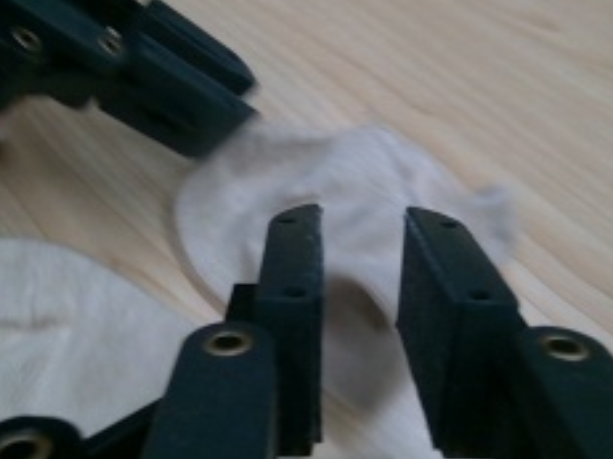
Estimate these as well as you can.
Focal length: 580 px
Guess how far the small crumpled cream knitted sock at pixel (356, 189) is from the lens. 187 mm
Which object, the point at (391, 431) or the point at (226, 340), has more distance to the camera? The point at (391, 431)
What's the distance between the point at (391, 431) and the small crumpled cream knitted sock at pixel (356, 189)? 75 mm
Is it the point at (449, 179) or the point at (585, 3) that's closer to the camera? The point at (449, 179)
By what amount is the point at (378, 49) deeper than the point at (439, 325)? 161 mm
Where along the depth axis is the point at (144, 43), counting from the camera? 150 mm
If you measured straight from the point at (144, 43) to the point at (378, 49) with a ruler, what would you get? 121 mm
